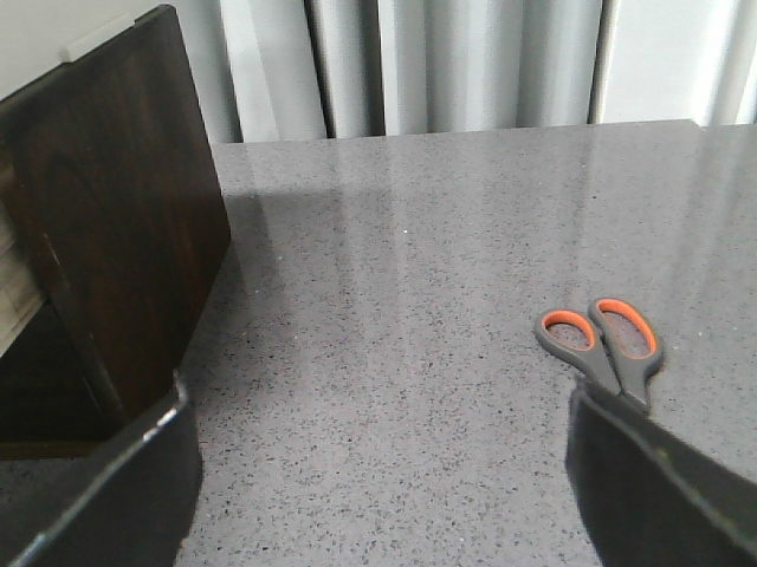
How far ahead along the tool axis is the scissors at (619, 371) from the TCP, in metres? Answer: ~0.217 metres
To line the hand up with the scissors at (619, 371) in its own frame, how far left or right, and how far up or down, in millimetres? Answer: right: 150 millimetres; down: 115 millimetres
